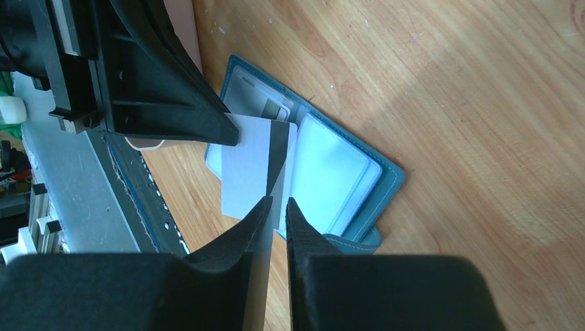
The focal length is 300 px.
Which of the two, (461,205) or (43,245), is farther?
(43,245)

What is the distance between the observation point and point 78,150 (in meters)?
0.527

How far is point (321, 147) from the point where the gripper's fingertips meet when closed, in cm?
5.7

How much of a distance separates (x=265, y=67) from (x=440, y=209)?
150 millimetres

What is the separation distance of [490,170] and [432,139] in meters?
0.030

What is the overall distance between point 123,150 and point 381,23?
379 millimetres

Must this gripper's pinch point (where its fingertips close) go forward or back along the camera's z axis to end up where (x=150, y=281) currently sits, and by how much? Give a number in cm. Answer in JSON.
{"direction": "back", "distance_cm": 11.6}

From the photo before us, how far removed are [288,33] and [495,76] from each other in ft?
0.415

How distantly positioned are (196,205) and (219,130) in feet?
0.465

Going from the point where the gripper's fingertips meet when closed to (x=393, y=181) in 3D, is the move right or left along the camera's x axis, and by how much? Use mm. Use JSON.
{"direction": "right", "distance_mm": 65}

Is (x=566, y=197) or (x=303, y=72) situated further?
(x=303, y=72)

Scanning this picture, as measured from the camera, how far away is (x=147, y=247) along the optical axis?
0.406 m

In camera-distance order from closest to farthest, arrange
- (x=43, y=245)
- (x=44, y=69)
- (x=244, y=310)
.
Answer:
(x=244, y=310), (x=44, y=69), (x=43, y=245)

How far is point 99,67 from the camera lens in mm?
169

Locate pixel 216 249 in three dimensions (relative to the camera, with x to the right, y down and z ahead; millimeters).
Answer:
(-20, 23, 81)

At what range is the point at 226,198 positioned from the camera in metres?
0.227

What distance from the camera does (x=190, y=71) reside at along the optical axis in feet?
0.629

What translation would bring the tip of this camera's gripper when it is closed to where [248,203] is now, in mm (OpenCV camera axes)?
(-25, 10, 74)

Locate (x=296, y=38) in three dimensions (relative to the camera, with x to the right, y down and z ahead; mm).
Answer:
(4, -84, 198)

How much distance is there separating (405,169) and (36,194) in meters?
0.898

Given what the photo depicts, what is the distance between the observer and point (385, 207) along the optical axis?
0.179 meters

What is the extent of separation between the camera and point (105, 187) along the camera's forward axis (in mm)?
474

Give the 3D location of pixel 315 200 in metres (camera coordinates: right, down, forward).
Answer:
(0.017, 0.024, 0.200)

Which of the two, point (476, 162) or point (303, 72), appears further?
point (303, 72)

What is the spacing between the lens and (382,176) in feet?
0.565

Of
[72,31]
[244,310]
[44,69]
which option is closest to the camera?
[244,310]

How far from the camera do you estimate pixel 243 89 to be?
0.750 ft
